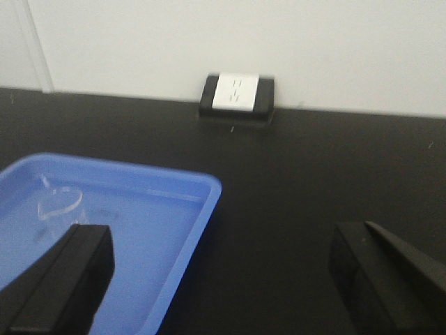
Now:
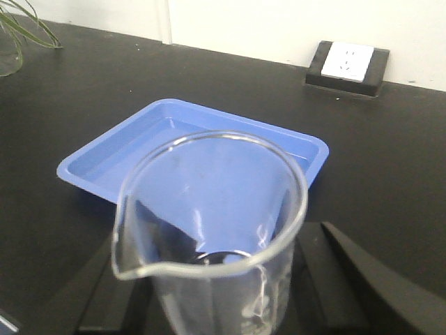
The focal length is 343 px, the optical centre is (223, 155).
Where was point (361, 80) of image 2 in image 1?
[251, 109]
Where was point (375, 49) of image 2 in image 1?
[260, 76]
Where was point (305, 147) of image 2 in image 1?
[196, 188]
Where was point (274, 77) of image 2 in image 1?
[167, 115]
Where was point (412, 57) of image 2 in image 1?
[296, 81]
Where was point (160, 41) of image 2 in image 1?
[40, 91]
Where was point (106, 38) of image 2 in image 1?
out of view
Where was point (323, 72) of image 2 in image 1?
[214, 106]
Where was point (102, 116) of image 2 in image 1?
out of view
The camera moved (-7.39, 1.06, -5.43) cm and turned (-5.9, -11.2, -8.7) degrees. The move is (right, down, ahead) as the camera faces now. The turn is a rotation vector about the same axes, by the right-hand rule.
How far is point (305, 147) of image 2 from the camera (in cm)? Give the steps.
Same point in image 1: (196, 188)
Lens distortion: small
With the camera's turn undone = (196, 188) rotated by (5.9, 11.2, 8.7) degrees = (261, 153)
Parallax in x = 261 - 305 = -44 px
Pixels from centre = 261 - 223 = 38 px
Depth = (focal length · move right - pixels from centre · move ahead) / parallax = (343 · (-7.39) - 38 · (-5.43)) / (-44) = (-2534.77 - (-206.34)) / (-44) = -2328.43 / (-44) = 52.9 cm
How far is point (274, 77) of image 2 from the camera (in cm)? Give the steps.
Same point in image 1: (167, 115)
Lens distortion: small
With the camera's turn undone = (167, 115) rotated by (5.9, 11.2, 8.7) degrees = (243, 76)
Parallax in x = 243 - 274 = -31 px
Pixels from centre = 243 - 223 = 20 px
Depth = (focal length · move right - pixels from centre · move ahead) / parallax = (343 · (-7.39) - 20 · (-5.43)) / (-31) = (-2534.77 - (-108.6)) / (-31) = -2426.17 / (-31) = 78.3 cm
